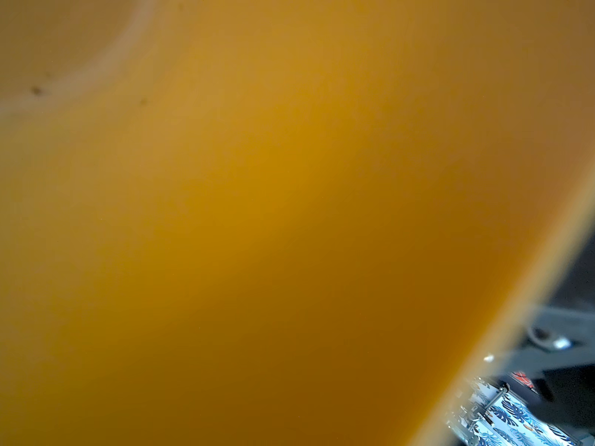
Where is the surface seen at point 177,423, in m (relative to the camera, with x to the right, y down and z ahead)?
(-0.028, 0.044, 0.057)

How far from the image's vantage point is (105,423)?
2.14 inches

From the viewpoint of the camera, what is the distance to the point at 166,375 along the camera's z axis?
0.058 m

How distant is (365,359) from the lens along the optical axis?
0.066 meters

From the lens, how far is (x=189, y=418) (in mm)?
58

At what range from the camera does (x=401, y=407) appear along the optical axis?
0.068 meters

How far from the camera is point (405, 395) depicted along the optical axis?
2.63 inches

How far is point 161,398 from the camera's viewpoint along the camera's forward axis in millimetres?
57

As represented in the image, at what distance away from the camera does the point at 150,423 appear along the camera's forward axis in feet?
0.185

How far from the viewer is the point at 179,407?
0.058m
